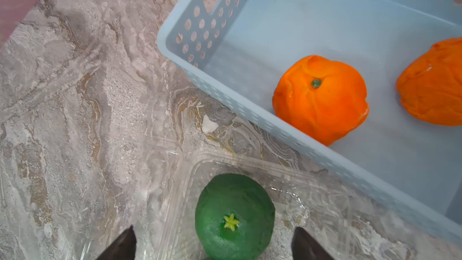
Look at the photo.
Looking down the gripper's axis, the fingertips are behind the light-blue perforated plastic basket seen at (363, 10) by 19 cm.
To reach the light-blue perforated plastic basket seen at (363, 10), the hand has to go right.
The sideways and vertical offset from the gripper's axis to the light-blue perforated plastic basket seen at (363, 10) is 17 cm to the right and 10 cm up.
